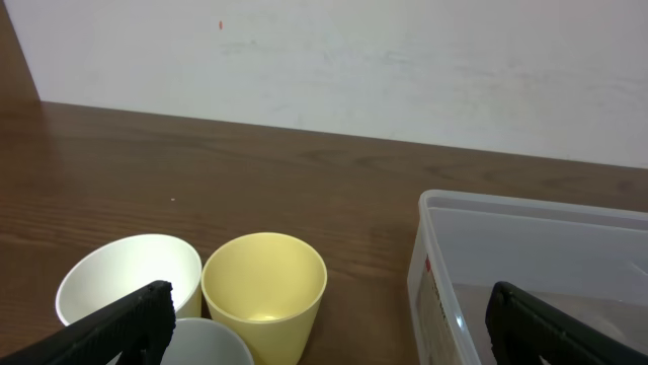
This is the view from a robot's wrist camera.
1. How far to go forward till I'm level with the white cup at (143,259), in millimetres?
113 millimetres in the pointing direction.
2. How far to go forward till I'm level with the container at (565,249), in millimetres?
182 millimetres in the pointing direction.
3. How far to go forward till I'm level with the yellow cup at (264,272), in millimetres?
128 millimetres in the pointing direction.
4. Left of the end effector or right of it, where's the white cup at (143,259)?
My answer: left.
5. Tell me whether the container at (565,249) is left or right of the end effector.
Right, no doubt.
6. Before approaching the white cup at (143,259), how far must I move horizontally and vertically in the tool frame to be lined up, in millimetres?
Aligning the claw with the white cup at (143,259) in gripper coordinates takes 128 millimetres left and 75 millimetres down.
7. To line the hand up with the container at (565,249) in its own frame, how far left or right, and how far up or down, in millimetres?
The in-plane displacement from the gripper axis to the container at (565,249) amounts to 227 millimetres right and 119 millimetres down.
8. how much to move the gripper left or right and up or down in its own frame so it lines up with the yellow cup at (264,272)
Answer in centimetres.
Move the gripper 4.7 centimetres left and 9.9 centimetres down.
